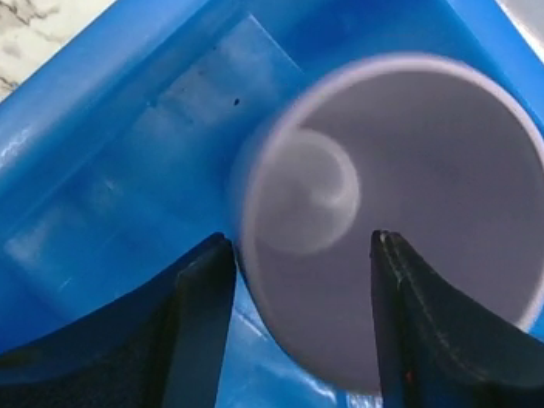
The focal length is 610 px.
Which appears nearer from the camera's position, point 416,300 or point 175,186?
point 416,300

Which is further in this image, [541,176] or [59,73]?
[541,176]

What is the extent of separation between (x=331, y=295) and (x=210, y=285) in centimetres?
7.3

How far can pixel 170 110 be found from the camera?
0.731 feet

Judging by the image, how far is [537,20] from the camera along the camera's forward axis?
25.0cm

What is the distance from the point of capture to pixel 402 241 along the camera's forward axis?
0.13 metres

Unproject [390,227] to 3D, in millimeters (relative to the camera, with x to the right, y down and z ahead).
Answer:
(38, 8, 194)

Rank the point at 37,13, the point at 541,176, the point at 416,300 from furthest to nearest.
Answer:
the point at 37,13
the point at 541,176
the point at 416,300

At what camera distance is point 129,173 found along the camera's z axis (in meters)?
0.22

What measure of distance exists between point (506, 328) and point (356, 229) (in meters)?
0.12

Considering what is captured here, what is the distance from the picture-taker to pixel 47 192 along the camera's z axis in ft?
0.71

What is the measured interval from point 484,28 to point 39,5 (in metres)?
0.16

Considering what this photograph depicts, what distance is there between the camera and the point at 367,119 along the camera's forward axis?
177mm

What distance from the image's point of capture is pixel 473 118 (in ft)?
0.47

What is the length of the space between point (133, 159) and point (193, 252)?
10.2 centimetres

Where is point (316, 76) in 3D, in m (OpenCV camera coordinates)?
(0.017, -0.048, 0.226)

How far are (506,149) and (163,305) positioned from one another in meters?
0.09

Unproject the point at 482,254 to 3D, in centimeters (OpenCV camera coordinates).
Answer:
(5.6, 1.3, 15.6)

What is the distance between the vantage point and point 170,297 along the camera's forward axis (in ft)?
0.33

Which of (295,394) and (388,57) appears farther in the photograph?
(295,394)

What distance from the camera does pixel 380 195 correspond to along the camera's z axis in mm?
199

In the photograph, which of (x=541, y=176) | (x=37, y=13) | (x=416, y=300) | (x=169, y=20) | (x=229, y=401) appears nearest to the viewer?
(x=416, y=300)
